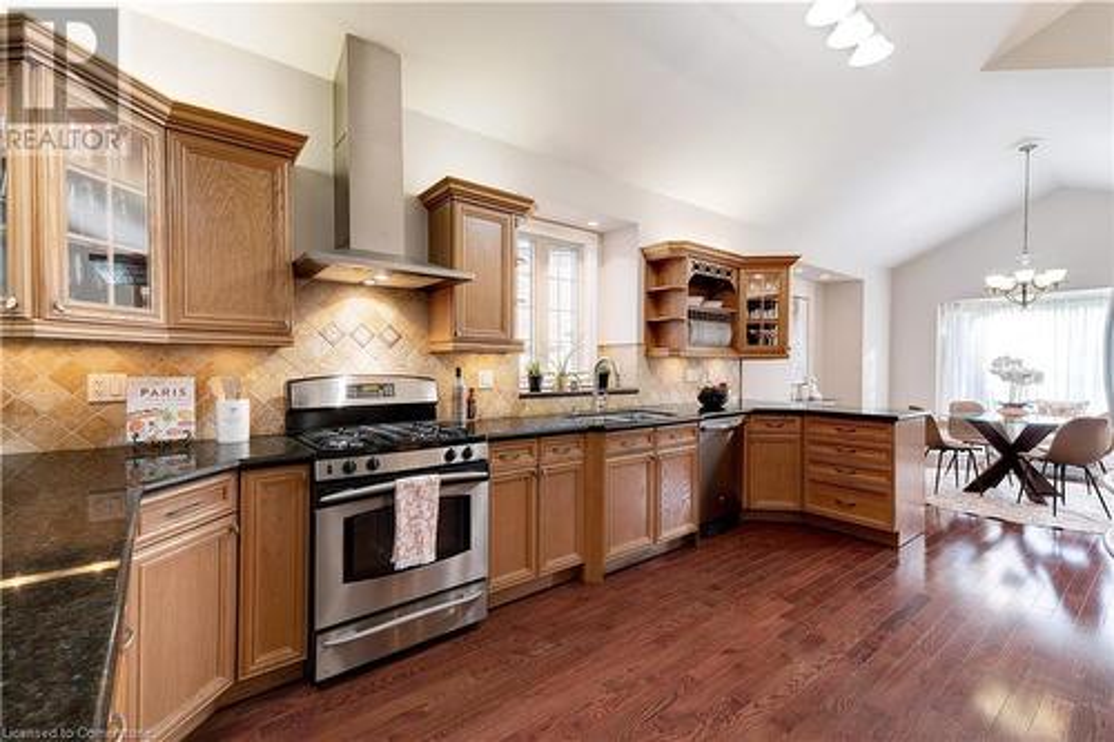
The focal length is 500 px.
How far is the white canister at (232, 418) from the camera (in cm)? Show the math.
Edges: (232, 398), (232, 443)
Actual size ≈ 20.0 cm
Size in pixels = 443 - 398 = 45 px
Depth = focal length · actual size / size in pixels = 500 · 20.0 / 45 = 222.2 cm
